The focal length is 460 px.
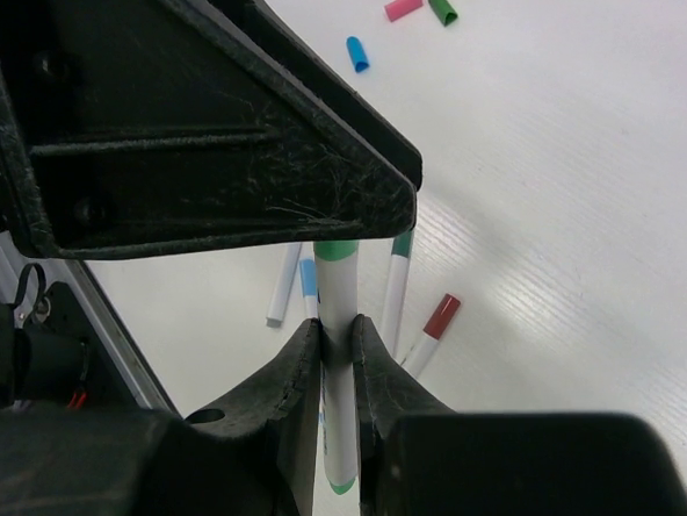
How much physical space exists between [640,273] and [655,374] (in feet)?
0.19

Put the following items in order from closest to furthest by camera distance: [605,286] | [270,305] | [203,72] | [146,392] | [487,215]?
[203,72] < [605,286] < [487,215] < [270,305] < [146,392]

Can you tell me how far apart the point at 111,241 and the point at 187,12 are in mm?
50

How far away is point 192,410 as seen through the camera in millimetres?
379

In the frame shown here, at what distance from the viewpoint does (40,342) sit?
399 mm

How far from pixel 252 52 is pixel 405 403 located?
0.240 feet

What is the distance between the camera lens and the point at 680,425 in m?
0.24

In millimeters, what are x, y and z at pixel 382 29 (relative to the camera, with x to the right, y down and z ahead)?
(33, -195, 393)

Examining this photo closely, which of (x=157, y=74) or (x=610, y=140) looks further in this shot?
(x=610, y=140)

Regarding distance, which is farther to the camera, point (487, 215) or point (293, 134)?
point (487, 215)

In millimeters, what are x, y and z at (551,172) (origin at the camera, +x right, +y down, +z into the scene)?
(138, -56, 300)

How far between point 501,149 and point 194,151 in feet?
0.88

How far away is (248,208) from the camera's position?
104mm

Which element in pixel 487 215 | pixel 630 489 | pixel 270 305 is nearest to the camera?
pixel 630 489

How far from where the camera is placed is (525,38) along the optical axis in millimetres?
333

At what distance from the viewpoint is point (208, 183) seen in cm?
10.2

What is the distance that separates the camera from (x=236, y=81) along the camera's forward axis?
9.5 centimetres

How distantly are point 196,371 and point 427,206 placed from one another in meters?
0.23

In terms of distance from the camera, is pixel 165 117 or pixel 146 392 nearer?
pixel 165 117

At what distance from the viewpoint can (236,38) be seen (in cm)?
9.1

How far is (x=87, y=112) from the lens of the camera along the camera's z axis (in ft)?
0.32

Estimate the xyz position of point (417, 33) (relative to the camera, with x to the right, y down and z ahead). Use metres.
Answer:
(0.061, -0.184, 0.376)
